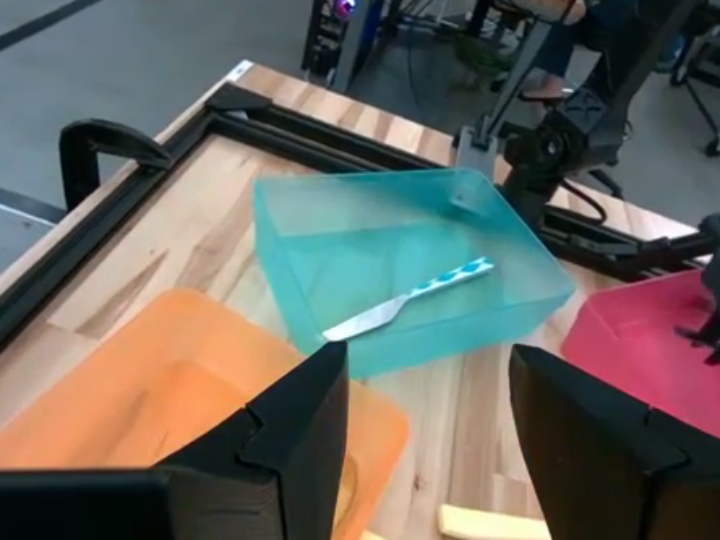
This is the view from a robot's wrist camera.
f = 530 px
**Question:** What distance is pixel (x=73, y=156) from the camera at?
**Answer:** In this image, the depth of pixel (x=73, y=156) is roughly 49.9 centimetres.

**Question:** How far would I have to move to get from pixel (x=475, y=88) to pixel (x=412, y=471) in a straight line?
**Answer:** The distance of pixel (x=475, y=88) from pixel (x=412, y=471) is about 244.8 centimetres.

**Question:** What distance is there between pixel (x=690, y=91) and pixel (x=158, y=46)?
**Answer:** distance from pixel (x=690, y=91) to pixel (x=158, y=46) is roughly 381.5 centimetres

**Question:** How far back from the lens is pixel (x=475, y=88)?
**Answer:** The image puts pixel (x=475, y=88) at a depth of 253.4 centimetres.

**Question:** Estimate the camera's range to pixel (x=158, y=46).
**Answer:** Relative to the camera, pixel (x=158, y=46) sits at a depth of 238.6 centimetres.

**Question:** what depth is pixel (x=412, y=471) at
**Answer:** Relative to the camera, pixel (x=412, y=471) sits at a depth of 37.5 centimetres.

**Question:** Find the distance between pixel (x=690, y=91) and the camera.
**Answer:** The distance from the camera to pixel (x=690, y=91) is 394.3 centimetres.

**Question:** Give me the depth of pixel (x=266, y=513).
**Answer:** The depth of pixel (x=266, y=513) is 5.6 centimetres.

